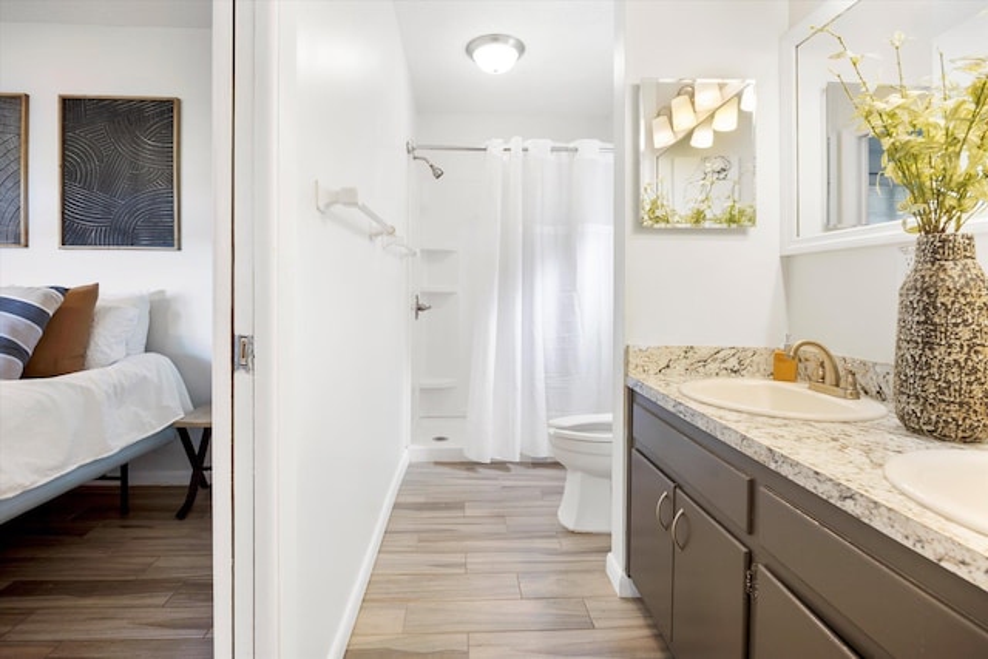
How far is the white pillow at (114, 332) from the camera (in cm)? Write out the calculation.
Edge pixels: (116, 304), (103, 367)
Actual size ~ 29.6 cm
Size in the image = sqrt((116 - 103)**2 + (367 - 304)**2) = 64 px
Focal length ~ 500 px
Distance = focal length * actual size / size in the image = 500 * 29.6 / 64 = 231.2 cm
